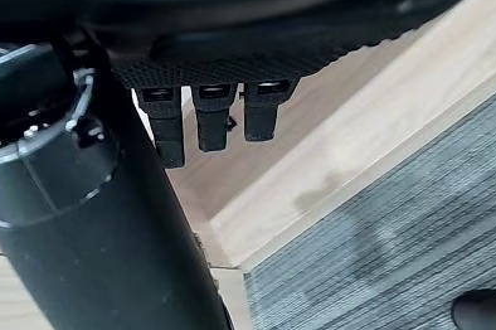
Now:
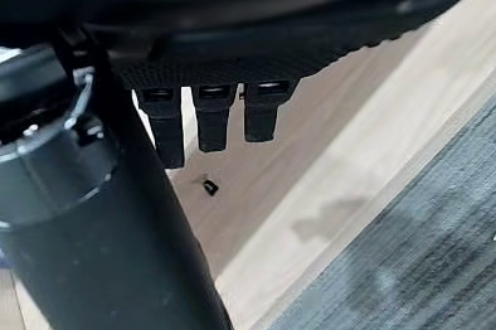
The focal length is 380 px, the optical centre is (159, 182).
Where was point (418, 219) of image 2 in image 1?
[430, 178]
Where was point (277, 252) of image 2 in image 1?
[282, 193]
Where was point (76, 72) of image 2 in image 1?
on the gripper
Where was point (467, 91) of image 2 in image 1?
out of view
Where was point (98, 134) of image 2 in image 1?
on the gripper
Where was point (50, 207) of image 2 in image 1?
on the gripper
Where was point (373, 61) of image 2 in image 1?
hidden
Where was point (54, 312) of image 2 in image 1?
on the gripper
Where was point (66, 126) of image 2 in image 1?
on the gripper
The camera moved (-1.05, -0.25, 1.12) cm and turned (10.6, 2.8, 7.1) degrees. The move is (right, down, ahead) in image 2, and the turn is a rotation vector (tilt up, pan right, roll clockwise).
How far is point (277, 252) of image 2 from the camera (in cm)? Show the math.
In image 1: (282, 193)
Lens distortion: small
Without the rotation = (282, 193) rotated by (-10.6, -2.8, -7.1) degrees = (269, 249)
Shift in x = 269 - 277 = -8 px, too small to triangulate
Estimated depth ≈ 63.7 cm
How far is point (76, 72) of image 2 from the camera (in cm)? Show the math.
In image 1: it moves with the camera, so can't triangulate
Estimated depth ≈ 5.9 cm
